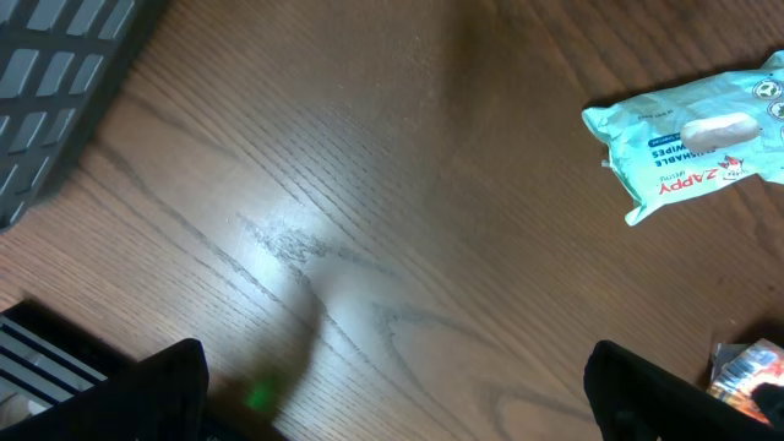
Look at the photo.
the wipes packet offset from the fingertips along pointing direction - 6.6 inches
the wipes packet left or right of hand - right
